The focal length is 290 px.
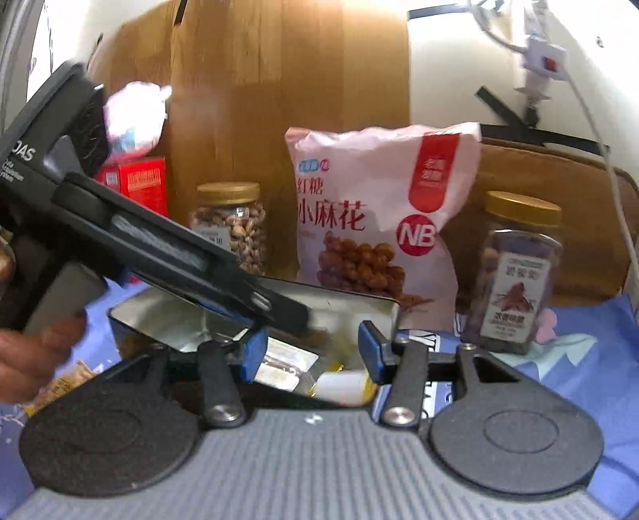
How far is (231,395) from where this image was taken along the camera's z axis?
6.4 centimetres

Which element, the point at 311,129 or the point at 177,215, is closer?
the point at 311,129

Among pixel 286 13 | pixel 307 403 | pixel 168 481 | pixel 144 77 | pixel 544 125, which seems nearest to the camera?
pixel 168 481

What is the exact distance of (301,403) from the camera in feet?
0.427

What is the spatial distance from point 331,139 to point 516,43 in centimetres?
30.1

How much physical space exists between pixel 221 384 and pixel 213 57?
0.541m

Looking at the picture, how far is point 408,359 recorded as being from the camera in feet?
0.273

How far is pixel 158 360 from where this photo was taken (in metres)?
0.077

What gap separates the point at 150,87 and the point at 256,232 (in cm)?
30.4

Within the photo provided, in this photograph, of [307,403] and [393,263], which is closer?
[307,403]

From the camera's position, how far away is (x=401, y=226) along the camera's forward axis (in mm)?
303

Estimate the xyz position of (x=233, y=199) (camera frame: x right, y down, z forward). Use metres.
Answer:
(-0.102, -0.075, 0.373)

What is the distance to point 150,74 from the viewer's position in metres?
0.473

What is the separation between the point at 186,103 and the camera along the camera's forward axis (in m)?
0.461

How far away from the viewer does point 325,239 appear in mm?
355

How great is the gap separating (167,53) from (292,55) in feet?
0.973

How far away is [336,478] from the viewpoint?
0.130 ft

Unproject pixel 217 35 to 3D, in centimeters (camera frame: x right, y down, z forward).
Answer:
(-16.7, -39.4, 40.2)

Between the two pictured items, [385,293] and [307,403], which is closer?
[307,403]

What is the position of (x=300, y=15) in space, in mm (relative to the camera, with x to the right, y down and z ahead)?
(-18, -366, 342)

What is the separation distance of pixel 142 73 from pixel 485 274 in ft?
2.355

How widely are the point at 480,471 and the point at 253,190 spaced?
0.390 m

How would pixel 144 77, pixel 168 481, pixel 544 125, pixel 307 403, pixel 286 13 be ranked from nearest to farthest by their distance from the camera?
pixel 168 481 → pixel 307 403 → pixel 544 125 → pixel 286 13 → pixel 144 77
